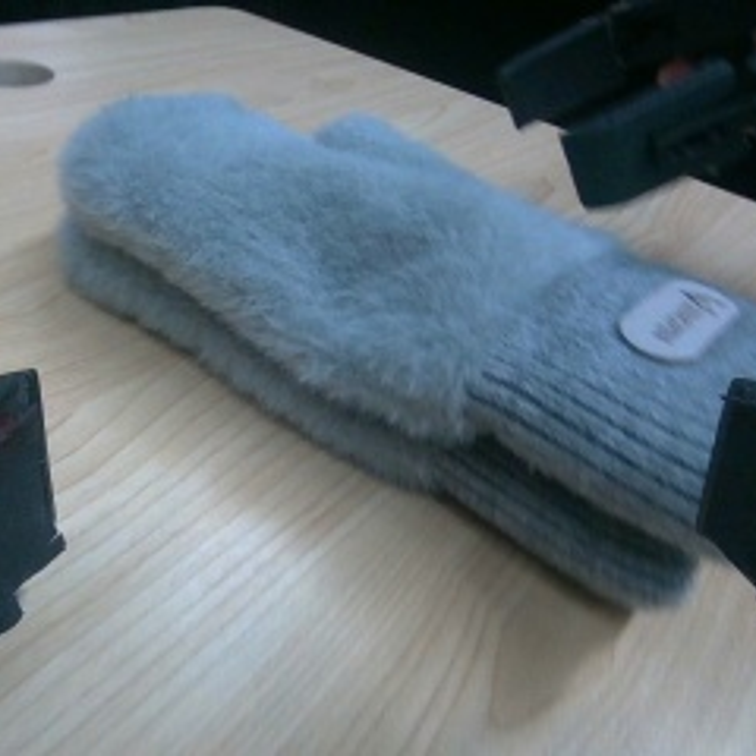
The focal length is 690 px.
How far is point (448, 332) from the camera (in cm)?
15.5
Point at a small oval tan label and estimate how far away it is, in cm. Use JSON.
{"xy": [685, 316], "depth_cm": 14.6}
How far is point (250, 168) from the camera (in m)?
0.187
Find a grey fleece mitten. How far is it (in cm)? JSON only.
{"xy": [442, 307], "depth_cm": 15.8}
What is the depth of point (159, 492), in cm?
17.2
